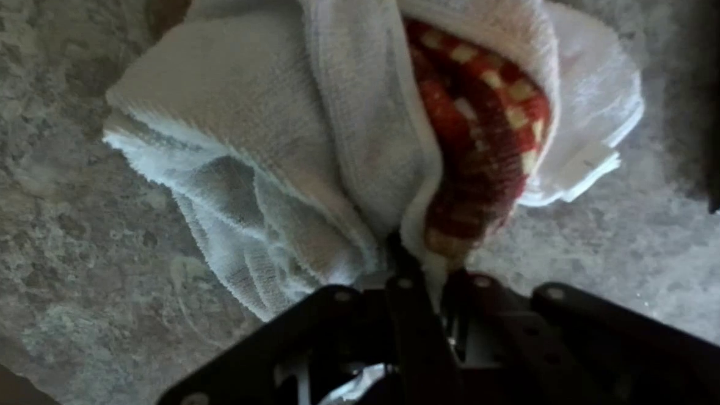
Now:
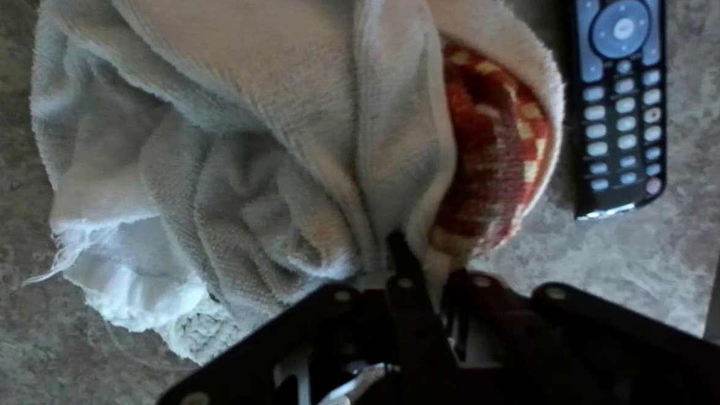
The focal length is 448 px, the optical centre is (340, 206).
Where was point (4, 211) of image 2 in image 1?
[81, 187]
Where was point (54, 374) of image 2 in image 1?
[129, 351]
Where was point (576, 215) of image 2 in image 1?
[713, 208]
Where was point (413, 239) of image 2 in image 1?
moved
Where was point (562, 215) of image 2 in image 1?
[692, 207]
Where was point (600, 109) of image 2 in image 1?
out of view
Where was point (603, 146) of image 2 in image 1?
out of view
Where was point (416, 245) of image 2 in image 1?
moved
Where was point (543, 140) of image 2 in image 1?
moved
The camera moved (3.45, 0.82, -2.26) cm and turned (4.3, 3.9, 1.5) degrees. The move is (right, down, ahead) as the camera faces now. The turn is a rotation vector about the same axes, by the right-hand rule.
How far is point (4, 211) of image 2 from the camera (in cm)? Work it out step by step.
Same point in image 1: (81, 187)
Lens distortion: small
Corrected for the turn = (81, 187) rotated by (-4.3, -3.9, -1.5) degrees = (39, 228)
Disparity in x = 39 - 4 = 35 px
Pixels from centre = 39 - 340 = -301 px
Depth = (focal length · move right - pixels from centre · move ahead) / disparity = (448 · 3.45 - (-301) · (-2.26)) / 35 = (1545.6 - 680.26) / 35 = 865.34 / 35 = 24.7 cm
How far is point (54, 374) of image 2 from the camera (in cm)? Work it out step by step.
Same point in image 1: (129, 351)
Lens distortion: small
Corrected for the turn = (129, 351) rotated by (-4.3, -3.9, -1.5) degrees = (88, 402)
Disparity in x = 88 - 54 = 34 px
Pixels from centre = 88 - 340 = -252 px
Depth = (focal length · move right - pixels from centre · move ahead) / disparity = (448 · 3.45 - (-252) · (-2.26)) / 34 = (1545.6 - 569.52) / 34 = 976.08 / 34 = 28.7 cm
